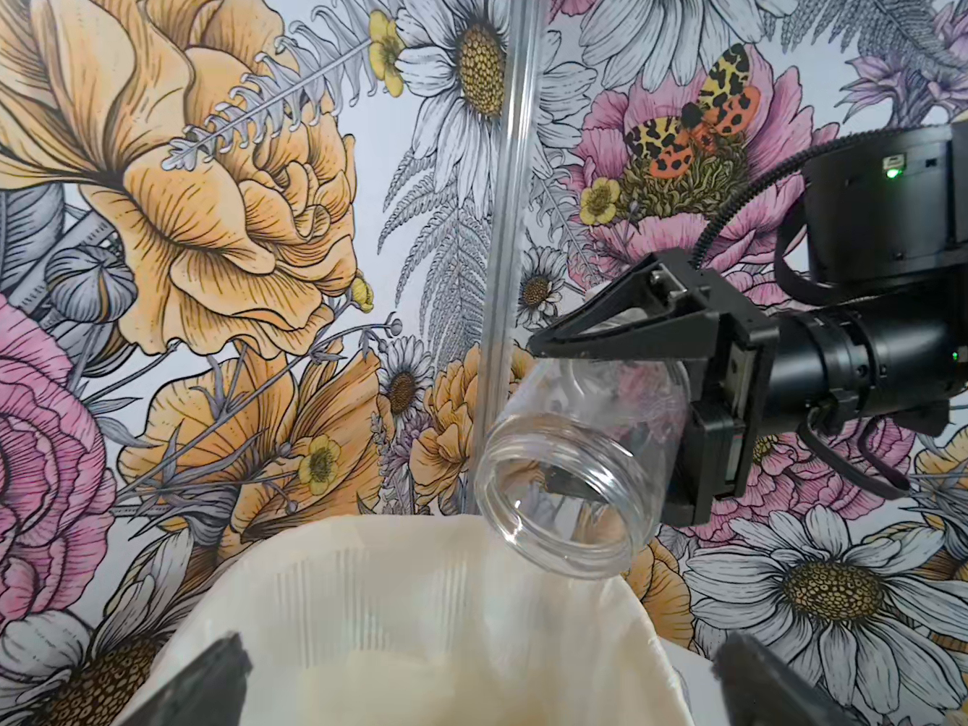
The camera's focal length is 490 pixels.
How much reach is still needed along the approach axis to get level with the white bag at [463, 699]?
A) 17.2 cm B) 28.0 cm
A
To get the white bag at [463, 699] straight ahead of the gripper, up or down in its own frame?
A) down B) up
A
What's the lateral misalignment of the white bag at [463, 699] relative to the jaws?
2.0 cm to the left
